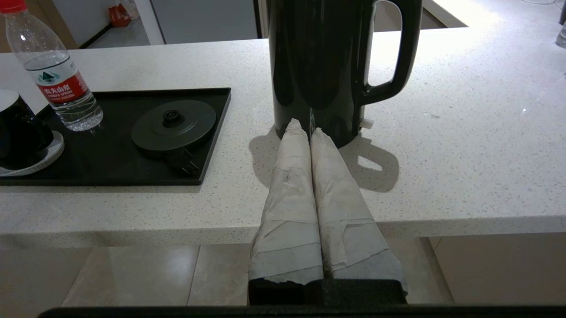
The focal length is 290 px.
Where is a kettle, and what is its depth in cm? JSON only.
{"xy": [318, 66], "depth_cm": 33.6}
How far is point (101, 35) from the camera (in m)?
3.328
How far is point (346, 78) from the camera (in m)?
0.351
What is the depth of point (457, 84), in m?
0.537
